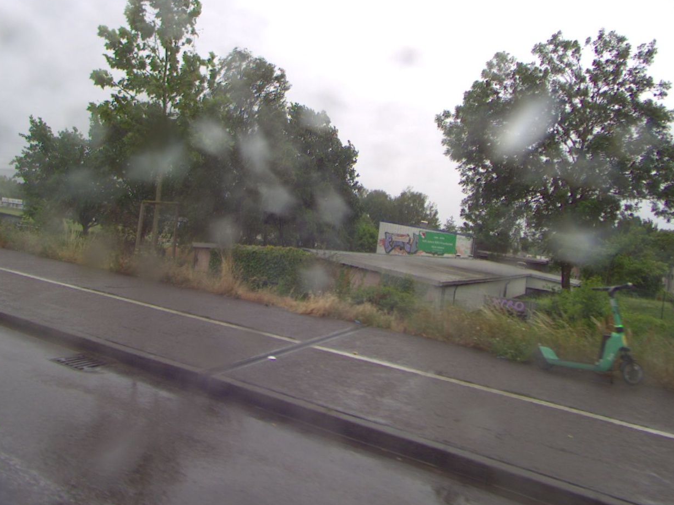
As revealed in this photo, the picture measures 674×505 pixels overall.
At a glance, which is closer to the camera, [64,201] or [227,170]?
[227,170]

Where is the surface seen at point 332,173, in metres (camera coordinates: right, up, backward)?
(-0.53, 8.10, -57.94)

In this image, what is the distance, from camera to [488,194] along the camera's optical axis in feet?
112

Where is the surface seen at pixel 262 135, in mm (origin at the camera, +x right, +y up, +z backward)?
(-5883, 8864, -42170)

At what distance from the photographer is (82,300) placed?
7903 millimetres

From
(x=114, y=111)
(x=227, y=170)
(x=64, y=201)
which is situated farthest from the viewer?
(x=64, y=201)

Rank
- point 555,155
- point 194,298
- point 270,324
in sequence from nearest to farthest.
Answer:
point 270,324 < point 194,298 < point 555,155

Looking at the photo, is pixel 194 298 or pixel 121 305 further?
pixel 194 298

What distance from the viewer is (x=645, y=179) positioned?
2985 cm

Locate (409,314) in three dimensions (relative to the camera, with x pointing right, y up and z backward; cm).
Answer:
(135, -114, -1057)

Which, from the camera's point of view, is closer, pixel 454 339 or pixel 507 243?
pixel 454 339

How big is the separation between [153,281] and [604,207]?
28571 mm

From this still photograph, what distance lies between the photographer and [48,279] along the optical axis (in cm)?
922

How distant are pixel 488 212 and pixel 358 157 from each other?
3269cm

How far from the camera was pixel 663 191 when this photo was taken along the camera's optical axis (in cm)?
3251

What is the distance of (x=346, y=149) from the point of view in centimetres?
6418

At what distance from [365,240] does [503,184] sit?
31646mm

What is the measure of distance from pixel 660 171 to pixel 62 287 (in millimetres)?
28730

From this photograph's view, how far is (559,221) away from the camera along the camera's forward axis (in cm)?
3070

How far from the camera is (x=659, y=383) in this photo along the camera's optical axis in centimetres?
726

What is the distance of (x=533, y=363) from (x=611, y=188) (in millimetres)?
26697

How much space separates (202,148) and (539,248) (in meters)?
24.7

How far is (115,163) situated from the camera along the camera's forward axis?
4561cm
